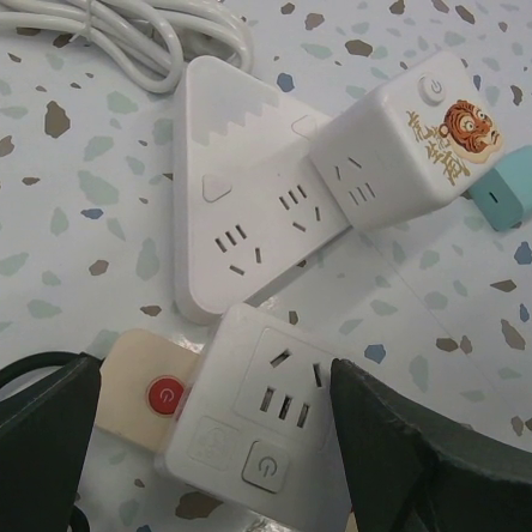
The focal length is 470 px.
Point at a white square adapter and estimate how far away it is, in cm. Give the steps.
Position in the image: (251, 440)
Edges: (244, 506), (318, 340)
Size in pixels = √((318 − 244)² + (506 − 340)²) = 182 px
Actual size ≈ 5.7 cm
Distance = focal length × actual size ÷ size in pixels = 470 × 5.7 ÷ 182 = 14.7 cm
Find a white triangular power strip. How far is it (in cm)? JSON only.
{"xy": [257, 210], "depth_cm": 23.2}
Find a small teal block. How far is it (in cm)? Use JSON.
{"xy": [523, 182], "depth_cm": 28.6}
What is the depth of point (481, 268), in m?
0.292
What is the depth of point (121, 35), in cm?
27.0
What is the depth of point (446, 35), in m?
0.360
